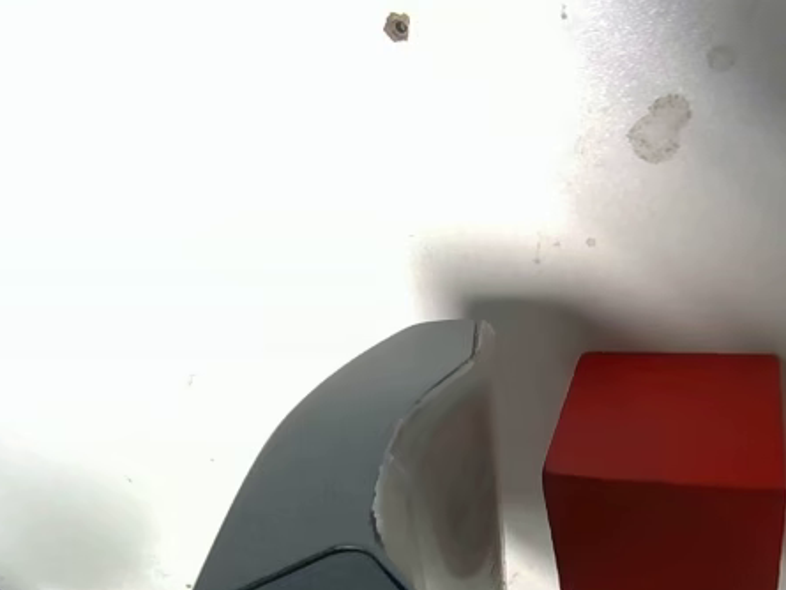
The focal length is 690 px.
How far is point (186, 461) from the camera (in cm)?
22.1
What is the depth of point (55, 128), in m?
0.160
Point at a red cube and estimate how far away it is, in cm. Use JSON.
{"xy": [663, 465], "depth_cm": 11.7}
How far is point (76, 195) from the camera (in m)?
0.169
